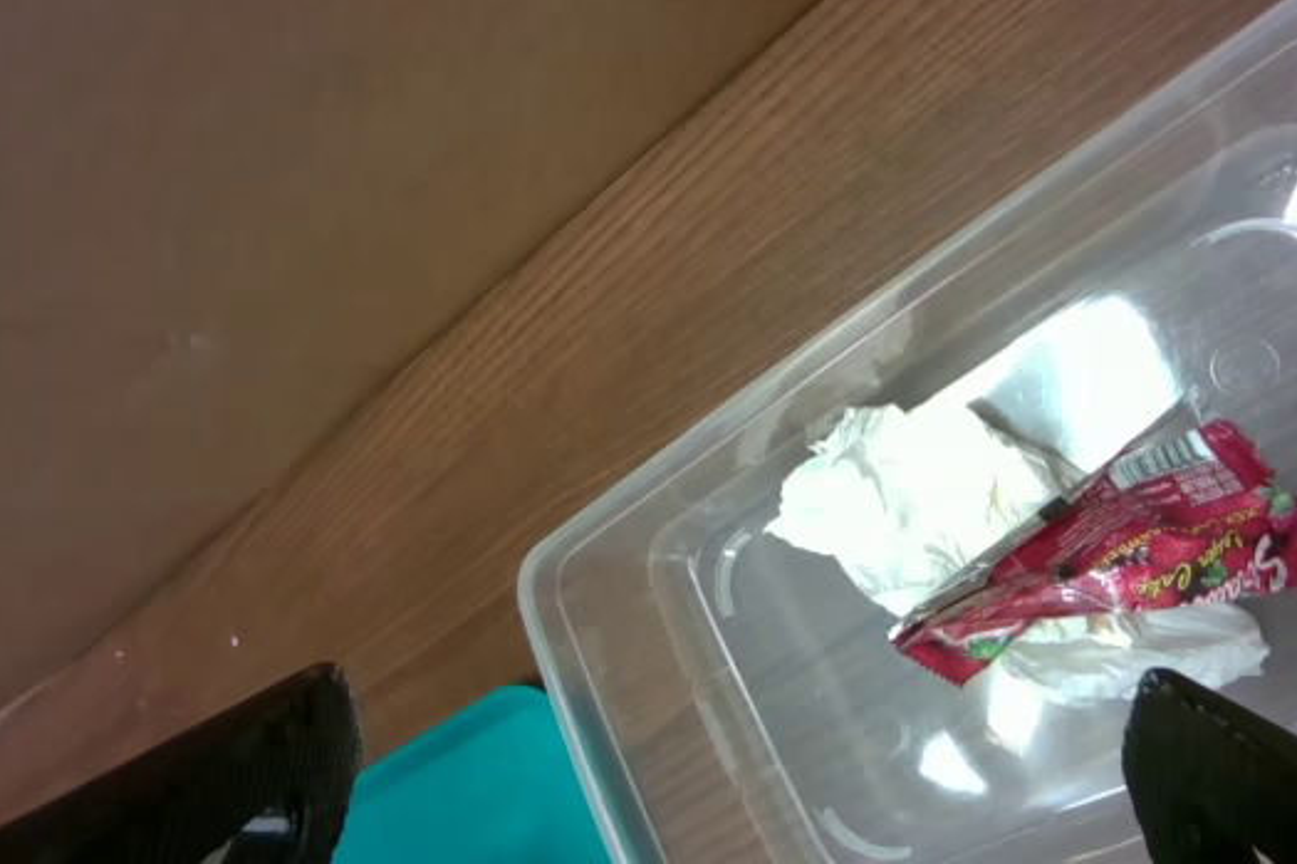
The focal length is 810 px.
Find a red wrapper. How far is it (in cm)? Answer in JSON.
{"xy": [1181, 531], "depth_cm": 24.7}
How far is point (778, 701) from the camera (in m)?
0.36
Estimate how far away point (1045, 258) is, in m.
0.28
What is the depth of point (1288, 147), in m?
0.27
